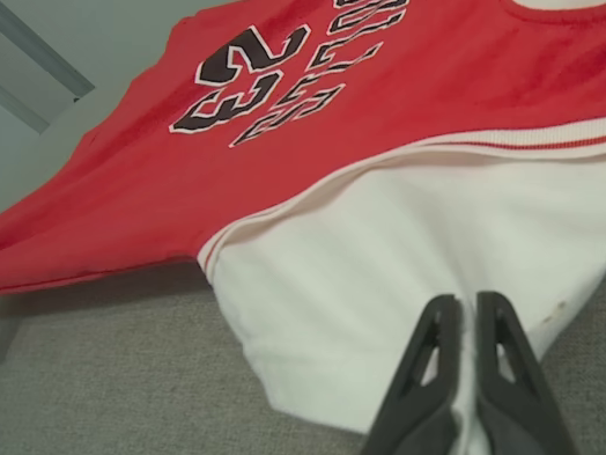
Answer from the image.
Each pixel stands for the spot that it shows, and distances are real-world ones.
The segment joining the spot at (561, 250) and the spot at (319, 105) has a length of 158 millimetres.
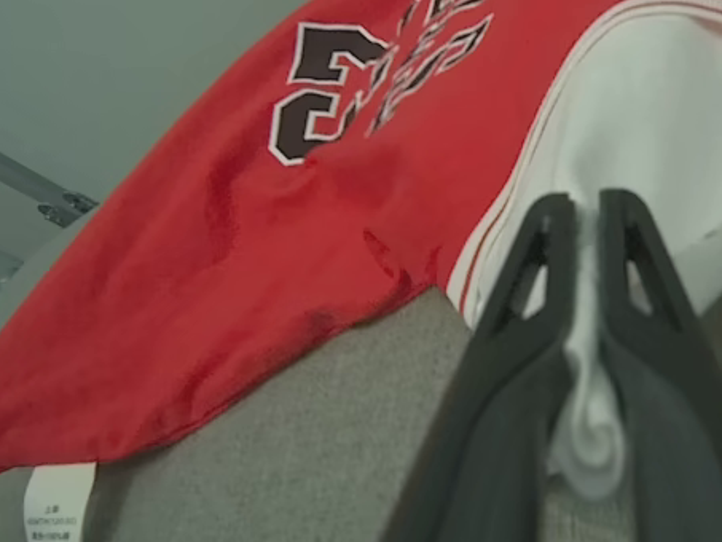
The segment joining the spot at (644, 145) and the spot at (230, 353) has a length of 188 millimetres.
